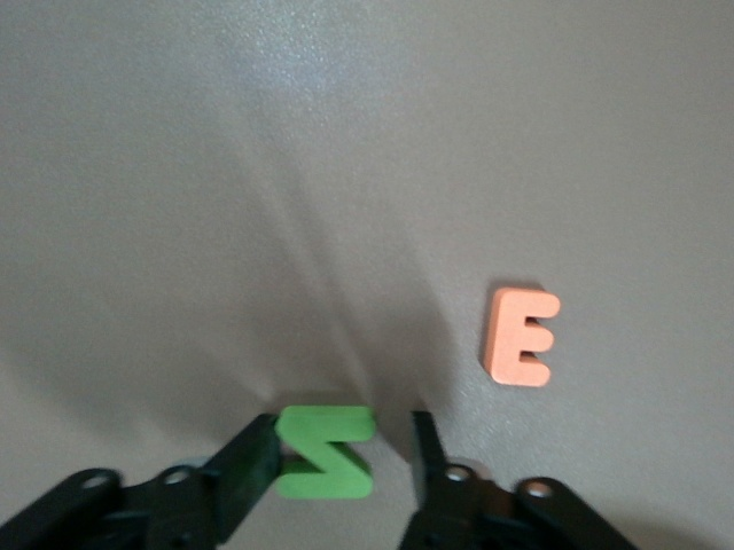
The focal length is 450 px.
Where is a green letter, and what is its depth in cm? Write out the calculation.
Position in the image: (333, 472)
Edge pixels: (325, 406), (325, 497)
Size in pixels = 497 - 406 = 91 px
Real size ≈ 3.1 cm
Distance = focal length × real size / size in pixels = 450 × 3.1 / 91 = 15.3 cm
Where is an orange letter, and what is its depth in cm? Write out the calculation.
Position in the image: (516, 335)
Edge pixels: (514, 384), (528, 290)
Size in pixels = √((528 - 514)² + (384 - 290)²) = 95 px
Real size ≈ 3.2 cm
Distance = focal length × real size / size in pixels = 450 × 3.2 / 95 = 15.2 cm
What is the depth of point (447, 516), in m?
0.092
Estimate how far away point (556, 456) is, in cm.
16.0
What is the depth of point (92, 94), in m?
0.134
